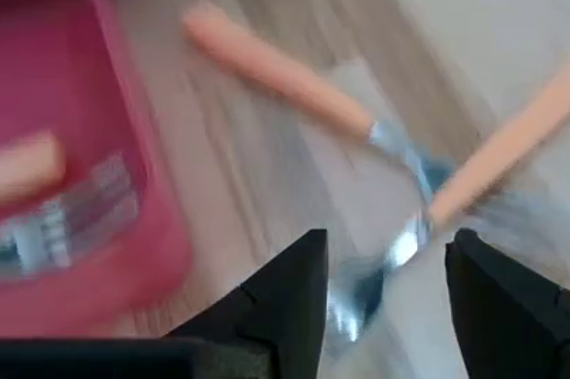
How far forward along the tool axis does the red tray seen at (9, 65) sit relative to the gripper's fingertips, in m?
about 0.133 metres
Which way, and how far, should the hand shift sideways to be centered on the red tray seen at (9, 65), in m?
0.175 metres to the left
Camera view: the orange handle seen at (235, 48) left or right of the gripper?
left
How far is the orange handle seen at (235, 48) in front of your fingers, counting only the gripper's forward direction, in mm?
about 131 millimetres
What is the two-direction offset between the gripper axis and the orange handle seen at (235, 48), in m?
0.062 metres to the left, then 0.033 metres up
